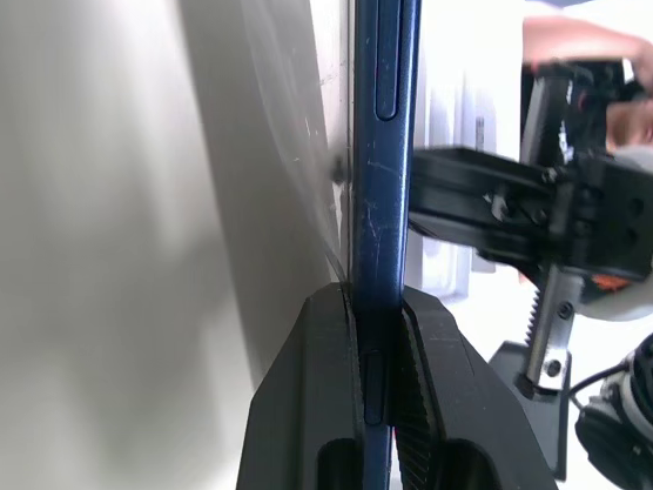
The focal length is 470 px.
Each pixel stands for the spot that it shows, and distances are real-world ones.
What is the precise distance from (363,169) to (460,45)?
0.858ft

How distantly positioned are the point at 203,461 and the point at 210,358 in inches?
1.00

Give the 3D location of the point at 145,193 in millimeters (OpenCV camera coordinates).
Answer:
(-37, -10, 93)

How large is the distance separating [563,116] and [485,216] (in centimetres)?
5.8

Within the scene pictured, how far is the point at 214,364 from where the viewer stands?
0.113m

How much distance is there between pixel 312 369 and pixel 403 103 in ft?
0.151

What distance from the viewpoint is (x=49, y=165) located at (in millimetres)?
76

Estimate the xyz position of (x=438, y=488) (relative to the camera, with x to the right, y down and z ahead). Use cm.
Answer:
(1.5, 3.2, 5.9)

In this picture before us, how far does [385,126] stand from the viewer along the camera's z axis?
0.258 ft

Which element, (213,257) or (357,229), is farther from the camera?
(213,257)

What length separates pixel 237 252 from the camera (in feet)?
0.387

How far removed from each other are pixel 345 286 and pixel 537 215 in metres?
0.089

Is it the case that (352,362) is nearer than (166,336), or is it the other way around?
(352,362)

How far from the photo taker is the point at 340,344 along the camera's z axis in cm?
7.0

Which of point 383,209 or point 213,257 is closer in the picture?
point 383,209

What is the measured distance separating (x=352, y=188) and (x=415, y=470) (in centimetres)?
4.7

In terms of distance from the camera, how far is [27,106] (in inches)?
2.85

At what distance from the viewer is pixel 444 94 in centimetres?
26.9

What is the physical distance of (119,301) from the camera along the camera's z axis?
8.9cm

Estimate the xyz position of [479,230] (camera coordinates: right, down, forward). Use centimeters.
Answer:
(5.1, -0.5, 15.4)

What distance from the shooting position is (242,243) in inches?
4.71
